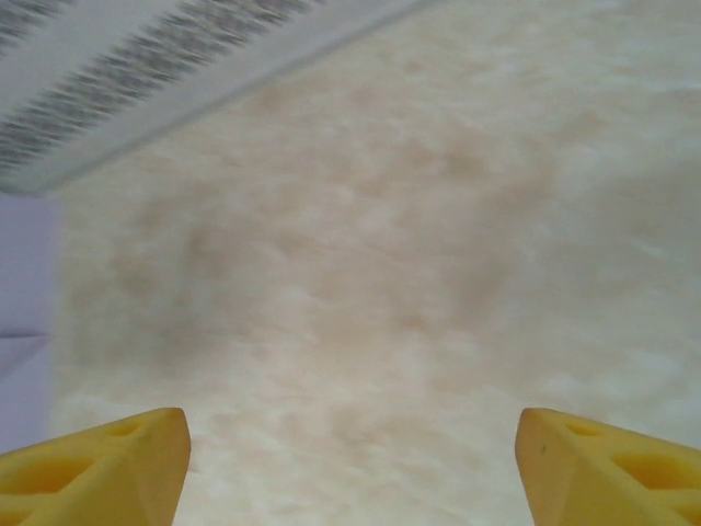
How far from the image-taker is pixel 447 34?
41.4cm

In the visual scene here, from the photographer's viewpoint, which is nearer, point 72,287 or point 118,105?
point 72,287

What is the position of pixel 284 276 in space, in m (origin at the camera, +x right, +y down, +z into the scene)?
(-0.058, 0.008, 0.376)

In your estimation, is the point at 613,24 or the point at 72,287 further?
the point at 72,287

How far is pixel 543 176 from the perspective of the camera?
0.300 metres

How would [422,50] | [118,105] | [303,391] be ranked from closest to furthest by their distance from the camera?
[303,391] < [422,50] < [118,105]

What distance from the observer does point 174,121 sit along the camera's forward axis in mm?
614

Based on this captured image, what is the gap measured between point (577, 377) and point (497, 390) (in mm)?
44

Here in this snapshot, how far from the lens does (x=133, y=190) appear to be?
1.912ft

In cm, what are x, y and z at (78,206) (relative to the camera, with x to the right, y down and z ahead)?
(-41.1, -9.2, 64.5)

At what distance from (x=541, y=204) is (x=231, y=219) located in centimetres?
29.8

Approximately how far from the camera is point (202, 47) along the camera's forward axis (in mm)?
540

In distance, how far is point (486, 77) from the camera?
1.201 ft

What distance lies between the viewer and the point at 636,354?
228 millimetres

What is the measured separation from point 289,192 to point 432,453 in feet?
0.891

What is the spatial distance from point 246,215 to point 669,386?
0.366 m

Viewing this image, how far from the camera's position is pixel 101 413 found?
414mm
